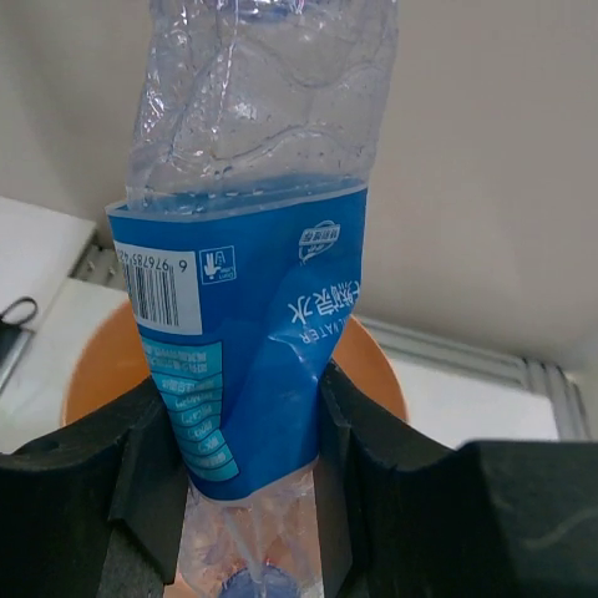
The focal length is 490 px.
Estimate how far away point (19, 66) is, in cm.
53.3
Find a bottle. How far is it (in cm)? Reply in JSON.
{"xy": [238, 224], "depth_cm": 9.7}
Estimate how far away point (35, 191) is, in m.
0.68
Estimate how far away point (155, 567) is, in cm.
9.0
